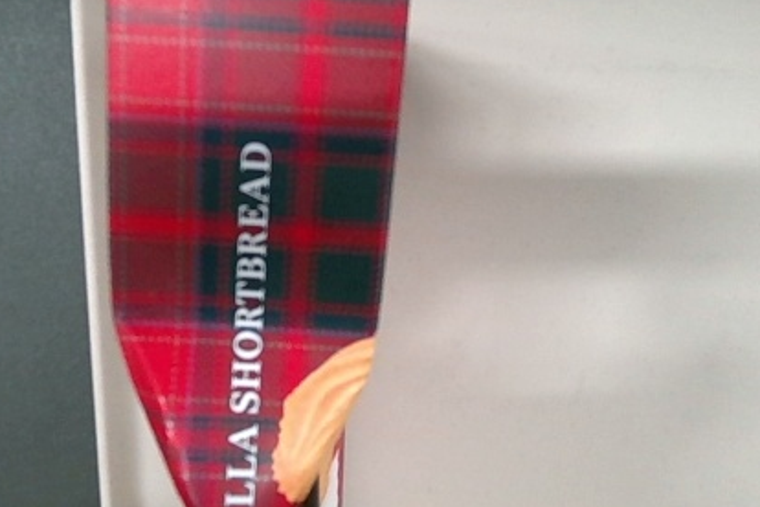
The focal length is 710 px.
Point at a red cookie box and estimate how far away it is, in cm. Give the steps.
Pixel: (259, 302)
Edges: (112, 302), (379, 302)
Size in pixels = 379 - 112 = 267 px
Actual size ≈ 3.9 cm
Distance = focal length × actual size / size in pixels = 710 × 3.9 / 267 = 10.4 cm
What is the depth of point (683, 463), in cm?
22.6
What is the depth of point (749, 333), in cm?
21.7
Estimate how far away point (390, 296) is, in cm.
21.3
